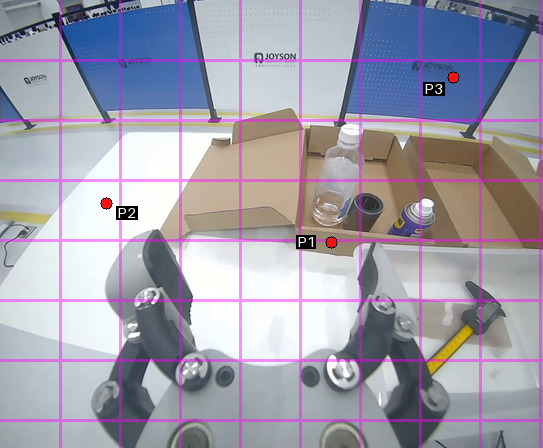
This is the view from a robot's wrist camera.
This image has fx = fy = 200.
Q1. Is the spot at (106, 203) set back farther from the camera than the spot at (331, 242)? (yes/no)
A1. yes

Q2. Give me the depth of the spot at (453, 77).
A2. about 1746 mm

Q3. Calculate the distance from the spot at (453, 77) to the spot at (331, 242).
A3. about 2654 mm

